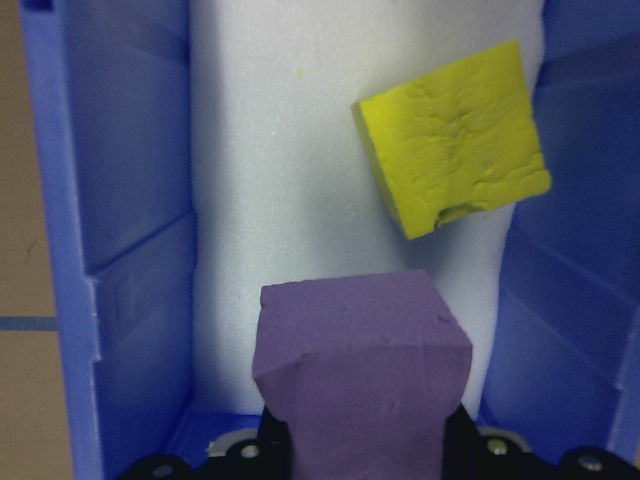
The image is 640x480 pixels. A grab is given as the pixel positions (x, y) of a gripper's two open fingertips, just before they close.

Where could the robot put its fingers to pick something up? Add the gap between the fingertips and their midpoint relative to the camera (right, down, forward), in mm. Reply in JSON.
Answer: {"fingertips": [[389, 56], [475, 224]], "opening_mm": 84, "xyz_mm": [49, -43, 205]}

